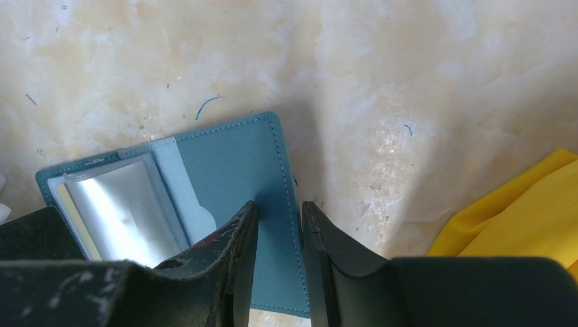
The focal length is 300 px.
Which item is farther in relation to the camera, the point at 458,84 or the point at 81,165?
the point at 81,165

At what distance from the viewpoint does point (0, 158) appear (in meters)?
0.179

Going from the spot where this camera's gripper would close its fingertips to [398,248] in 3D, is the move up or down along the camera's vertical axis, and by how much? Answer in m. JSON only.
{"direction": "down", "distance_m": 0.027}

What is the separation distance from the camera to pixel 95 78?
0.529 feet

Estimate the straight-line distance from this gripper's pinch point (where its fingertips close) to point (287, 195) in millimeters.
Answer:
8

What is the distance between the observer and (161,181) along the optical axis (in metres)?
0.171

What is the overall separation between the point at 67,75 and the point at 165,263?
14.9cm

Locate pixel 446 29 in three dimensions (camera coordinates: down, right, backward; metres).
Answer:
(-0.065, 0.075, -0.139)

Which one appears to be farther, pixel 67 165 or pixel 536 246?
pixel 67 165

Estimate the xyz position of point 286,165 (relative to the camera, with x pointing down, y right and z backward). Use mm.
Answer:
(0, -1, -151)

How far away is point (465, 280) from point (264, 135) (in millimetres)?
124

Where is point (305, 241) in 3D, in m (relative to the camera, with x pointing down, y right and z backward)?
(0.034, 0.007, -0.131)

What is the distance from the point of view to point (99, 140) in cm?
17.0

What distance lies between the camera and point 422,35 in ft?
0.462

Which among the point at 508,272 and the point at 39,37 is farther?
the point at 39,37

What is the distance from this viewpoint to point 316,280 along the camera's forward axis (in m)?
0.091

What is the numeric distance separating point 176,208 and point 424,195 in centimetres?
14.2

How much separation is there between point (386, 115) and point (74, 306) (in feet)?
0.483

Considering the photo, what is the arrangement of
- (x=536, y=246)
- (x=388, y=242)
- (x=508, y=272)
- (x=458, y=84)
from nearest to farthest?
(x=508, y=272) < (x=536, y=246) < (x=458, y=84) < (x=388, y=242)

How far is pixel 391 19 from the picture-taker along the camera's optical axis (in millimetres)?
140

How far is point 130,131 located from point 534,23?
0.694 ft

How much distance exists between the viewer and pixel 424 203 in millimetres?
162

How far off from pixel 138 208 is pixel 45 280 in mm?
140

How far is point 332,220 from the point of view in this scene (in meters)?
0.169

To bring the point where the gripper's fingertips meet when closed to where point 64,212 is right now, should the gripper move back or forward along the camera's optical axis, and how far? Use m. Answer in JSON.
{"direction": "forward", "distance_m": 0.027}

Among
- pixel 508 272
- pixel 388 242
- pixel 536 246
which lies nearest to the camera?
pixel 508 272

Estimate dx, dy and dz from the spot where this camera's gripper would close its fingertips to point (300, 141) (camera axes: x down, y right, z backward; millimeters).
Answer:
(-33, 10, -10)
